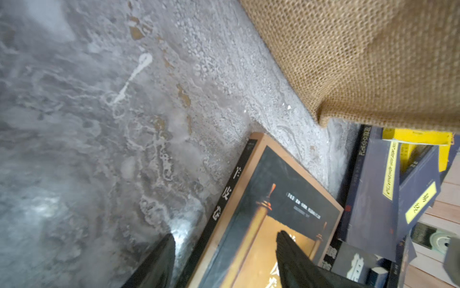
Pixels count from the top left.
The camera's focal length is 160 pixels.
If grasping right here misses the yellow book at (409,136), was the gripper too far to the right or left in the camera view? Answer: left
Which gripper side, left or right, should face away from the yellow label at (409,215) for a sideways push, as the camera sees it? Answer: left
Rejecting the object shown lower in the frame, which of the yellow label at (409,215) or the yellow book at (409,136) would be chosen? Answer: the yellow book
